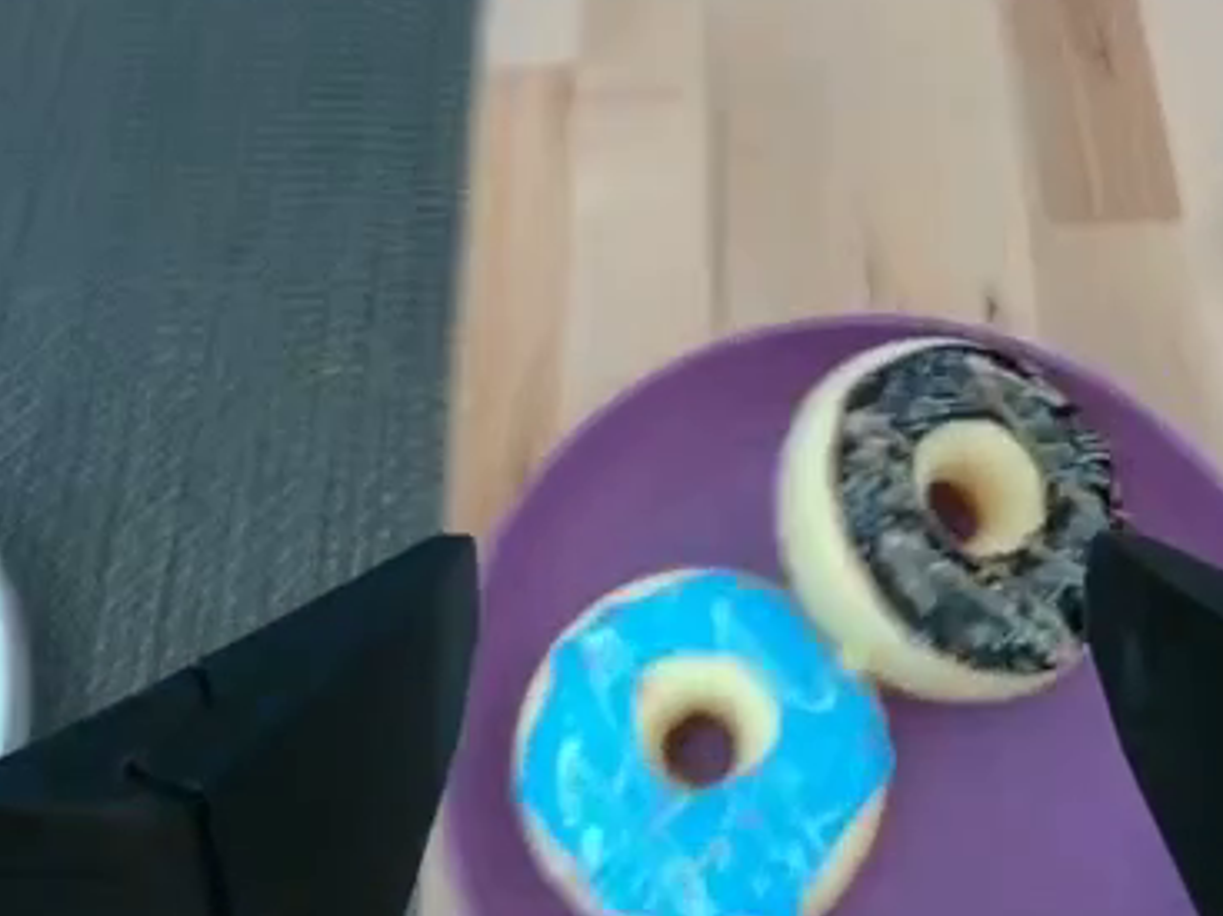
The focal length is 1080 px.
For the blue-iced donut at (701, 871), the width is 7.5 cm.
The camera sees the blue-iced donut at (701, 871) at a depth of 22.0 cm.
